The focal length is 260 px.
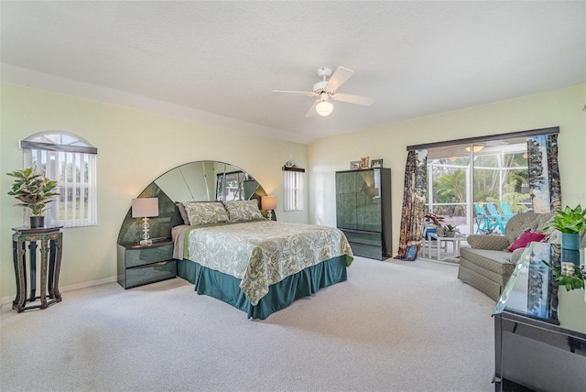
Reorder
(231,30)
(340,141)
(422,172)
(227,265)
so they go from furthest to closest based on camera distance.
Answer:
(340,141)
(422,172)
(227,265)
(231,30)

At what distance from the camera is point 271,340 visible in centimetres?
230

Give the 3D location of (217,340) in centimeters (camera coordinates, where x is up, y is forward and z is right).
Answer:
(-126, 231, -66)

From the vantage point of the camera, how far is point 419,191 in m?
5.00

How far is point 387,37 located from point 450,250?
461cm

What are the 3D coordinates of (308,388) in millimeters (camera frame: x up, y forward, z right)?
(-1263, 1728, 99)

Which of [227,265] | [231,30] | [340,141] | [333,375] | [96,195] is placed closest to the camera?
[333,375]

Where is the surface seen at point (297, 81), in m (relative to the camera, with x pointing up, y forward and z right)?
(1.43, 3.28, 0.05)

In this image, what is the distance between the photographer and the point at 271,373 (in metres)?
1.88

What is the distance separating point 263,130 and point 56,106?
3.30 m

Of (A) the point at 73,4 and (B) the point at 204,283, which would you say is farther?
(B) the point at 204,283

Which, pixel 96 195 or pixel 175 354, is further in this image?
pixel 96 195

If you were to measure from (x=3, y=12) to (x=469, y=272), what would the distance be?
545 cm

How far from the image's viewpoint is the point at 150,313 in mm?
2805

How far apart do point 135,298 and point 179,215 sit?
150cm

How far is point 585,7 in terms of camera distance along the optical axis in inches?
79.6

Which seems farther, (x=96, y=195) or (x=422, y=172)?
(x=422, y=172)

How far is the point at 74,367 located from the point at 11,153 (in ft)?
8.82

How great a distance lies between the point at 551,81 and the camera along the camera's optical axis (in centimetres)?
343

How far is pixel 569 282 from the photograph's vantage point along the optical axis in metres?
1.50

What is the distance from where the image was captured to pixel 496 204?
442cm

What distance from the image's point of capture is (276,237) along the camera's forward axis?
3.05 m

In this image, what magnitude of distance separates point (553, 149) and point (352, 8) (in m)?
3.73
